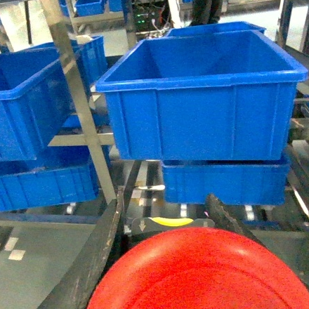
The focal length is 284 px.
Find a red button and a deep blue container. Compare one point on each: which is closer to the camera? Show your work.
Red button: pixel (201, 274), depth ≈ 6.5 cm
Deep blue container: pixel (201, 105), depth ≈ 51.1 cm
Compare the depths: 6.5 < 51.1
Answer: red button
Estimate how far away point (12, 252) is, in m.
1.33
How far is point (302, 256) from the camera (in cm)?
102.0
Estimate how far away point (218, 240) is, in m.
0.08
